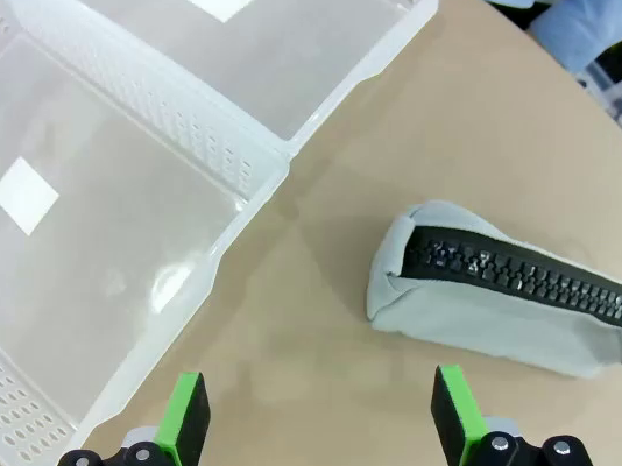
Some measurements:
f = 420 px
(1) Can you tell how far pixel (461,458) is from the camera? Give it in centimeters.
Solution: around 9.2 centimeters
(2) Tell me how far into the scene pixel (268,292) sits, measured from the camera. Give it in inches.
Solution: around 10.2 inches
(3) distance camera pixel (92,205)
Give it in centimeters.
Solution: around 25.2 centimeters
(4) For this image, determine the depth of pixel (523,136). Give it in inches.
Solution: around 12.3 inches
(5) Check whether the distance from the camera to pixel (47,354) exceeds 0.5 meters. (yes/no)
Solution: no
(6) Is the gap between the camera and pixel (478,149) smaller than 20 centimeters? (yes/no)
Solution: no
